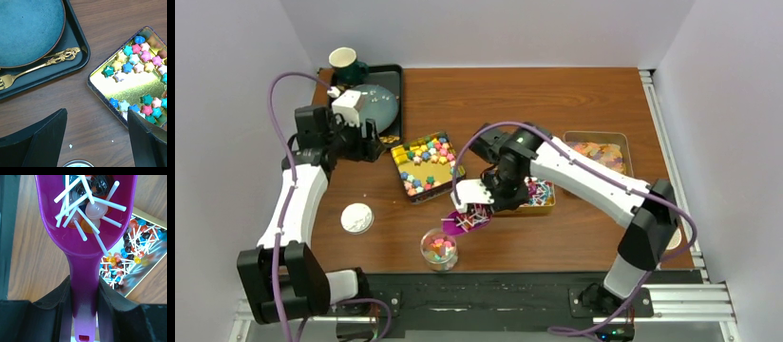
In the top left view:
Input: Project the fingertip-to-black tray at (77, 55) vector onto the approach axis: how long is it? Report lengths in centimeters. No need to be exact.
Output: 18
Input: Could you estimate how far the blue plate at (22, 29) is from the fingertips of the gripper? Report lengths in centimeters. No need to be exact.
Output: 26
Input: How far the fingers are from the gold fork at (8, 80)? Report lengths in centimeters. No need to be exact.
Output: 23
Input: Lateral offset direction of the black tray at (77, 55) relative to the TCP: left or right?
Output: left
